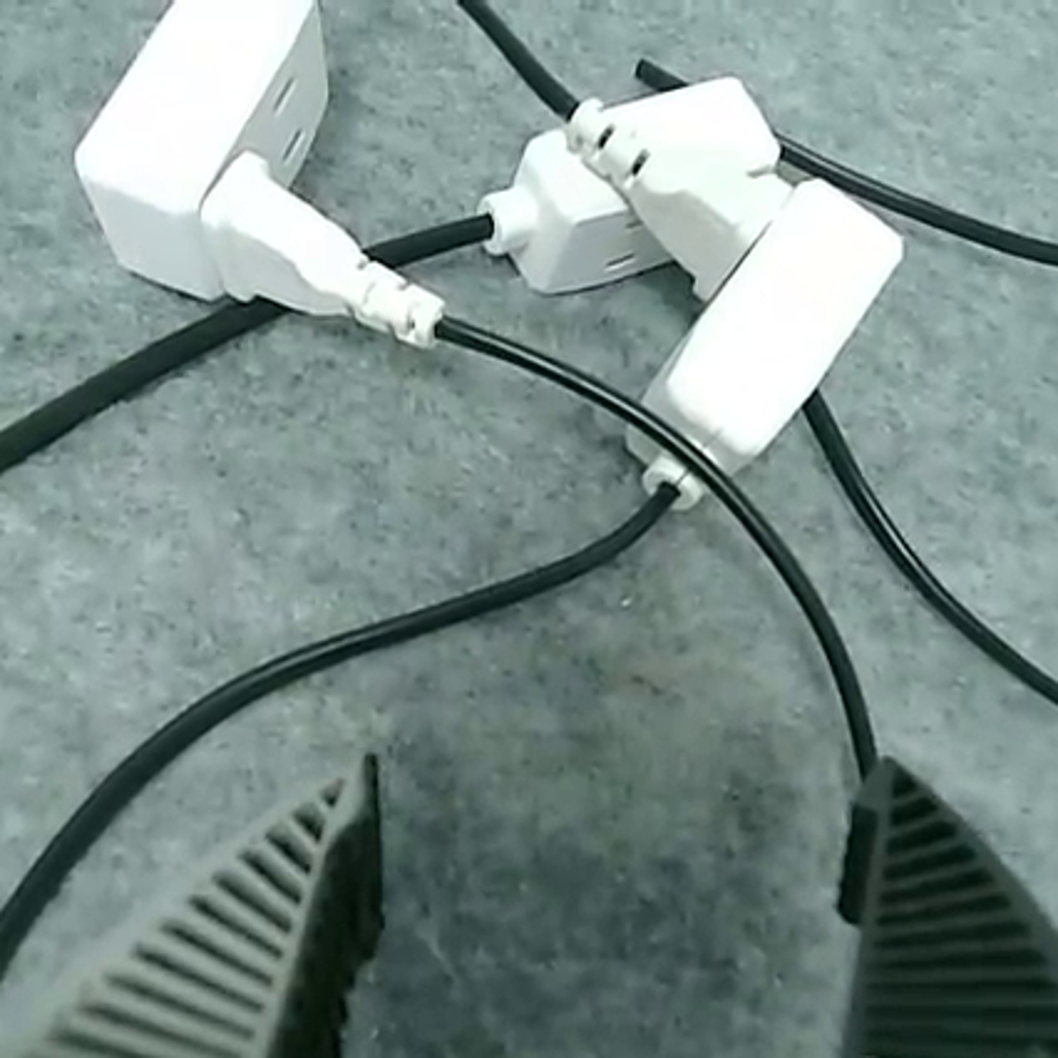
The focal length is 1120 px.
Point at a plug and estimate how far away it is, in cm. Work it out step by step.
Position in the image: (299, 247)
Endpoints: (207, 196), (377, 330)
Size in pixels = sqrt((377 - 207)^2 + (330 - 196)^2) = 216 px
Real size: about 3.2 cm
Distance = focal length * real size / size in pixels = 1120 * 3.2 / 216 = 16.6 cm
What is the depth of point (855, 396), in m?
0.23
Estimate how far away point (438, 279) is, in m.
0.21
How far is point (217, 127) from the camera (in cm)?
17.1
